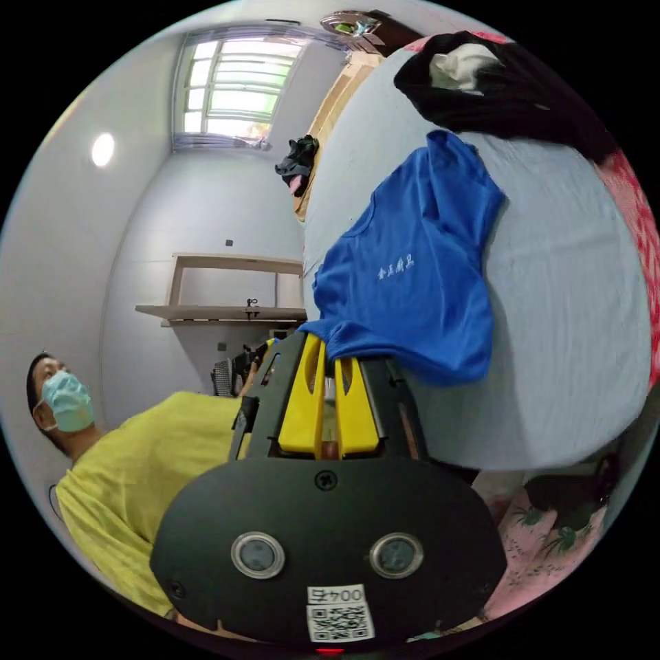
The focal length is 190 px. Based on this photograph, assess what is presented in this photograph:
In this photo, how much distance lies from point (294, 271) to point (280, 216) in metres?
0.955

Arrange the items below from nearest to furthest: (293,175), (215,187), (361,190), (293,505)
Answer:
1. (293,505)
2. (361,190)
3. (293,175)
4. (215,187)

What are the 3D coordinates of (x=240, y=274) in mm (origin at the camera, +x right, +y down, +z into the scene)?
(-1298, -890, 2530)

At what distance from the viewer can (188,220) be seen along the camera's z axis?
2.035 m

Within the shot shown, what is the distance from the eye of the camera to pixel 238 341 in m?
2.238

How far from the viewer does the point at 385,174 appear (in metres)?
0.377

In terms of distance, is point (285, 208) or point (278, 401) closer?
point (278, 401)

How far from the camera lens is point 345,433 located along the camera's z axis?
0.207 ft

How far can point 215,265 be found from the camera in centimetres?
228.3

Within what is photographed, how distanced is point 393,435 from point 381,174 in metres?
0.584

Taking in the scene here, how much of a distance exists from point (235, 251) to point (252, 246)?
25.8 cm

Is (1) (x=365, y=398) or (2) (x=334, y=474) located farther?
(1) (x=365, y=398)

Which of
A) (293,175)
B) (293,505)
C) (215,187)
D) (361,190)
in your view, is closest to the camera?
(293,505)

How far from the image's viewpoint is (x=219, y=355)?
7.044 ft

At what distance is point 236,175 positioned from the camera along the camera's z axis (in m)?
2.321

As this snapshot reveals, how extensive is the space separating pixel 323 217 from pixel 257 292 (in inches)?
83.28

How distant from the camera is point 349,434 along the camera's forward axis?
0.206 ft

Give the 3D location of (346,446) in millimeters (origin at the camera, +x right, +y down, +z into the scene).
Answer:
(6, 38, 59)

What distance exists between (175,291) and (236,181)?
2060mm

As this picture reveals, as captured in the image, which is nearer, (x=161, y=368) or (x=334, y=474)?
(x=334, y=474)

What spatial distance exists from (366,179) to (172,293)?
259.9 centimetres

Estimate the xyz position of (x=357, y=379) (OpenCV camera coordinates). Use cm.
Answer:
(1.2, 2.0, 8.3)

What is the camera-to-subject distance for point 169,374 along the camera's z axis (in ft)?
6.047
